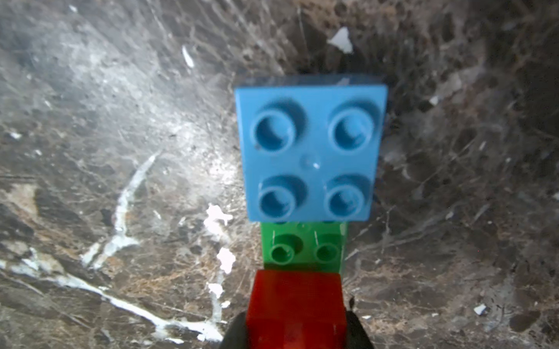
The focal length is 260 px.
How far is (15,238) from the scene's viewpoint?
0.407 feet

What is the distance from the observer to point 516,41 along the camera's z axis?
8.2 cm

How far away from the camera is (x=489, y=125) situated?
9.4 centimetres

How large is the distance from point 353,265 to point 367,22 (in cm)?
9.8

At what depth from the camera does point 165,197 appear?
112 millimetres

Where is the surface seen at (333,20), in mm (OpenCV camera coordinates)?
(17, -45, 82)

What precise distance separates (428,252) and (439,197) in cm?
2.9

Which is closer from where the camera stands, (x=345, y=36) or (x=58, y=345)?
(x=345, y=36)

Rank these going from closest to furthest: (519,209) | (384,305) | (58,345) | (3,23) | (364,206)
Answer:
(364,206) → (3,23) → (519,209) → (384,305) → (58,345)

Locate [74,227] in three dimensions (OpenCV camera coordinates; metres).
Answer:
(-0.091, 0.022, 0.120)

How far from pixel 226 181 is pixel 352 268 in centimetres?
7.3

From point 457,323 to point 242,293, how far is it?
12.3 cm

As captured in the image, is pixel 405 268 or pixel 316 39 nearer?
pixel 316 39

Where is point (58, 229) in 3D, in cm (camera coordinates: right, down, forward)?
(-9.9, 2.3, 12.1)

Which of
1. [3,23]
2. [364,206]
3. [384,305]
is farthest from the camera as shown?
[384,305]

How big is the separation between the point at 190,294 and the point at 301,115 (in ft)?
0.390

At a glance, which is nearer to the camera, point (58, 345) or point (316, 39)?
point (316, 39)

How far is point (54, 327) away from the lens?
15.1 cm

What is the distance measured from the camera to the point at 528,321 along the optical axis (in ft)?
0.458

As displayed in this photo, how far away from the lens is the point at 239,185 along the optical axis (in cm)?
10.8

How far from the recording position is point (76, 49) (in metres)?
0.088

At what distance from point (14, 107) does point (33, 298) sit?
10.0 cm

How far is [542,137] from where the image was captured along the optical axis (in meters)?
0.095
